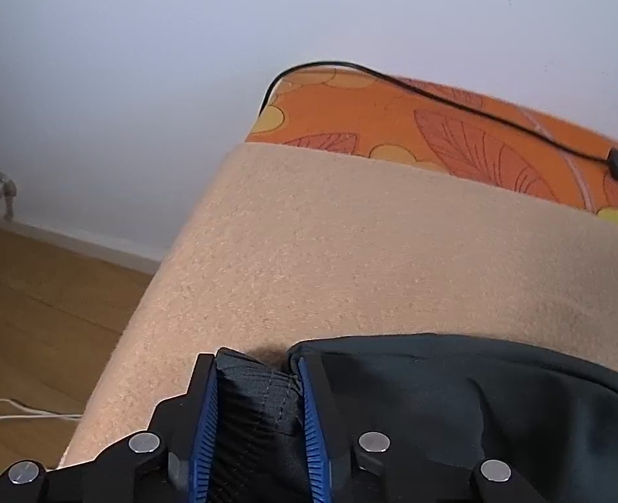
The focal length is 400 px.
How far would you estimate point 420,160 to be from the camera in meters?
0.188

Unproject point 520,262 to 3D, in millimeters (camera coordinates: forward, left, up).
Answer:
(149, -87, -4)

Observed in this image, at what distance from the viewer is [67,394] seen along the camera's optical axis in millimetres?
409

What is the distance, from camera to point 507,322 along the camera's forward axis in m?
0.133

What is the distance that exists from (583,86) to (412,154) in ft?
0.461

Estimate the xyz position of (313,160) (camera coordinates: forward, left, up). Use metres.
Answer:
(0.183, -0.003, 0.041)

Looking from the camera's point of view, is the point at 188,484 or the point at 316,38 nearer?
the point at 188,484

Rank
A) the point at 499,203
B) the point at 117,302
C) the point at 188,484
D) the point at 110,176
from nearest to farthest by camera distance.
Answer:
the point at 188,484
the point at 499,203
the point at 110,176
the point at 117,302

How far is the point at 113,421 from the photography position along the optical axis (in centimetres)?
10.9

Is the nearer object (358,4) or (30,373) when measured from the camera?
(358,4)

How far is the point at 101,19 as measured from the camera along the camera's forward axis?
242mm

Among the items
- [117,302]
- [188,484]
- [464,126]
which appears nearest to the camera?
[188,484]

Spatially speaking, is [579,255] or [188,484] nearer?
[188,484]

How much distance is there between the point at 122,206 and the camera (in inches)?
16.74

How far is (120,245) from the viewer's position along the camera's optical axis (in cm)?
49.6

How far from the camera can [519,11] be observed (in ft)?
0.592

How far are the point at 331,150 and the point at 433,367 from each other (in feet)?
0.375

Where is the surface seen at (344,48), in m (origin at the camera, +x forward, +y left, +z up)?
(0.233, -0.025, 0.127)

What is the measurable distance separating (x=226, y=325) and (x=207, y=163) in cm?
24.3

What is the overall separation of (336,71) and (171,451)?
0.233 meters

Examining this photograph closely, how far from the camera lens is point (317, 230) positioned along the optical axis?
0.516ft

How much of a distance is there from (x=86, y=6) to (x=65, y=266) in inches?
15.80
